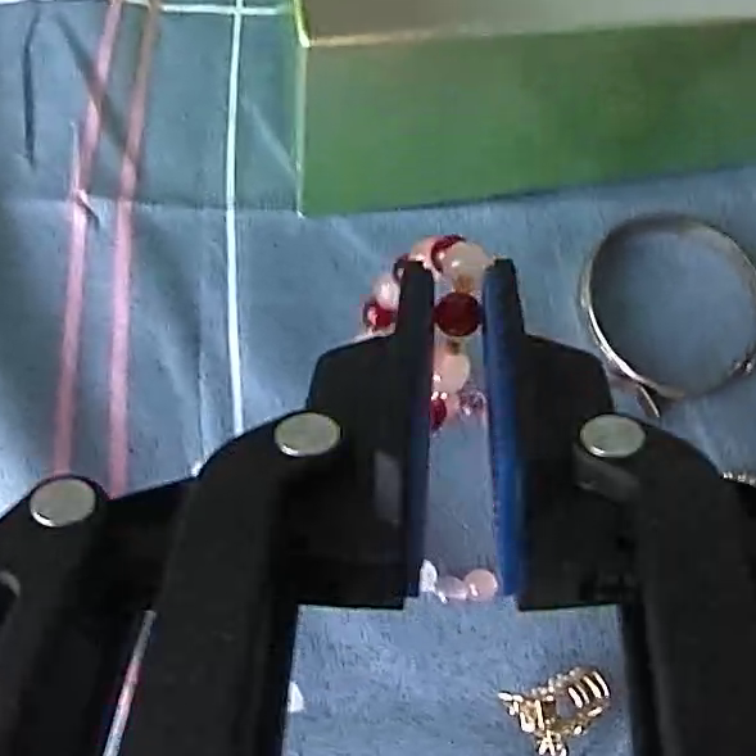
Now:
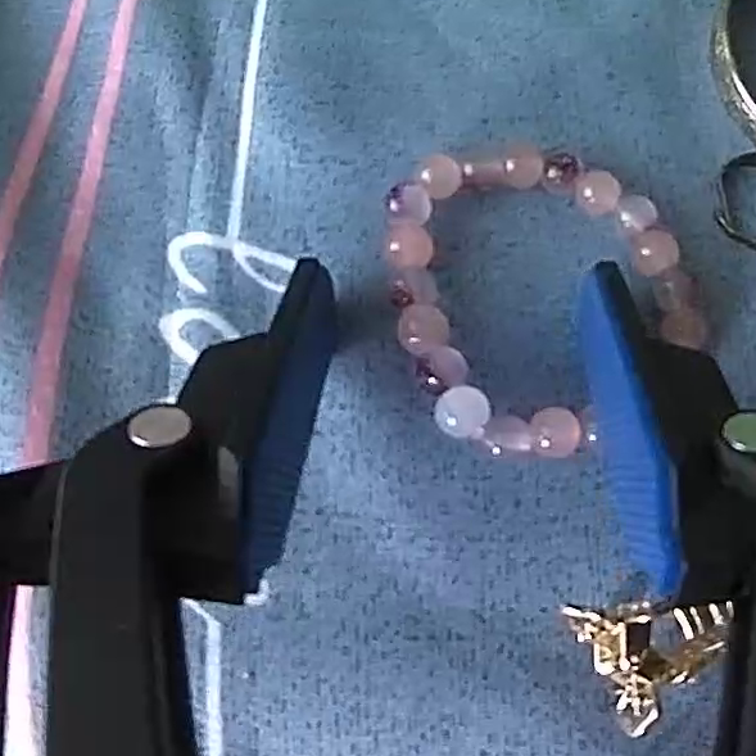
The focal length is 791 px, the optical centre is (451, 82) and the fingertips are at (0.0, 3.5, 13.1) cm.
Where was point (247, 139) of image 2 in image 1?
[238, 385]
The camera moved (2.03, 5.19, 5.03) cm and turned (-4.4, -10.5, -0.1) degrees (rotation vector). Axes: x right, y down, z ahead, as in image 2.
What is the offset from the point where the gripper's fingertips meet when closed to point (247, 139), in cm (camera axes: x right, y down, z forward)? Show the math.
Match in image 1: (238, 385)
Lens distortion: too large to triangulate
Estimated depth: about 14.8 cm
Right of the camera = (x - centre x) * depth / focal length = (247 - 451) * 14.8 / 791 = -3.8 cm
Down from the camera = (y - centre y) * depth / focal length = (139 - 82) * 14.8 / 791 = 1.1 cm
From the fingertips = (right, down, depth) - fingertips = (-3.8, 1.1, 14.8) - (0.0, 3.5, 13.1) = (-3.8, -2.4, 1.7) cm
Between the fingers? no
